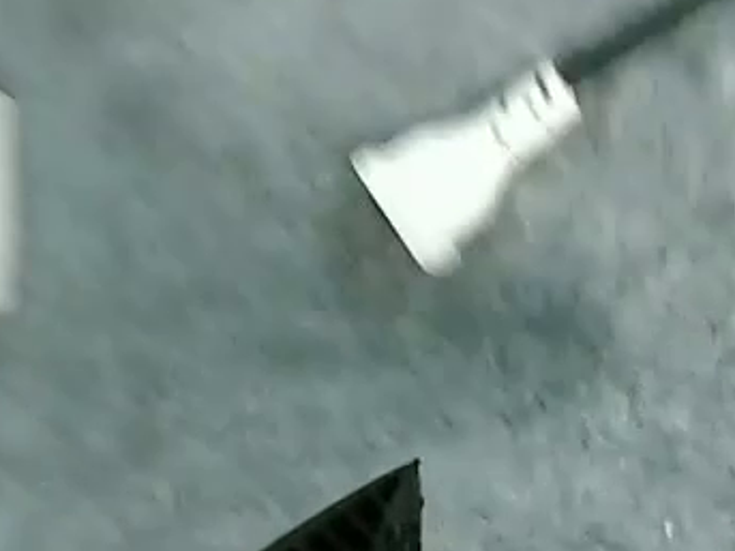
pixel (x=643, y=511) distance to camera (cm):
17.3
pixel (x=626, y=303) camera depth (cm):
17.4
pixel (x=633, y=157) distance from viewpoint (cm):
17.3
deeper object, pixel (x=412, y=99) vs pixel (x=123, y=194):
pixel (x=123, y=194)
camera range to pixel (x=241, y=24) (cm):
20.6
